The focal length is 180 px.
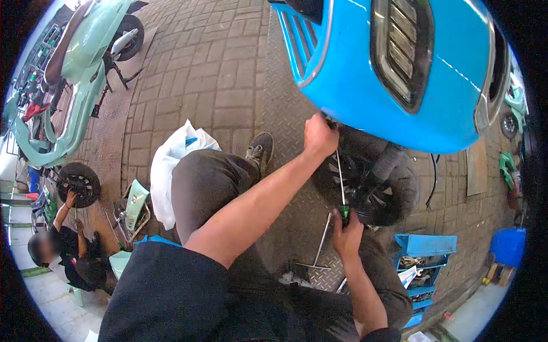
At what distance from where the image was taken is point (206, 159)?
0.284m

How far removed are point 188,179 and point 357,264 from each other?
16.65 inches

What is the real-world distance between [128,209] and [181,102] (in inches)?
27.69

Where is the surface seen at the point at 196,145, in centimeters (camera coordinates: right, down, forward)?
(-34.7, -10.2, 80.6)

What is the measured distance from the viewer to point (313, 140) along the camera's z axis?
35.2 cm

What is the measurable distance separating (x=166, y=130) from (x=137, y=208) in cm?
48.0

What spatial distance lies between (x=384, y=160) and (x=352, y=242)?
0.691 ft

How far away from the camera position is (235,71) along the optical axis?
0.846 meters

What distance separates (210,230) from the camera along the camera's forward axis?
22.9 cm

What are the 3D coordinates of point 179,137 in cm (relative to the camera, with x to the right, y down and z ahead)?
(-41.1, -13.7, 74.1)

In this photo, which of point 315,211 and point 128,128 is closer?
point 315,211

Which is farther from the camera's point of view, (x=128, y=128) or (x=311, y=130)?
(x=128, y=128)

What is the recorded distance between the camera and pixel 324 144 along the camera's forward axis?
1.119 feet

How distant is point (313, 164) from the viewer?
0.329 meters

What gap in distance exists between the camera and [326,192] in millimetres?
744

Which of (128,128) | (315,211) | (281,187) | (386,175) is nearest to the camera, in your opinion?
(281,187)

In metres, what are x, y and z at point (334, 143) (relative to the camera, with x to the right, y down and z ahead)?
(0.143, -0.049, 0.356)

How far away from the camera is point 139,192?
75.9cm

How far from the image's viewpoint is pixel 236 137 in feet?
2.743

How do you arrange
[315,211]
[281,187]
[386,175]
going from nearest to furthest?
1. [281,187]
2. [386,175]
3. [315,211]

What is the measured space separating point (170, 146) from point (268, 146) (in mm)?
435

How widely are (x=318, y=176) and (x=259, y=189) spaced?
1.733 ft
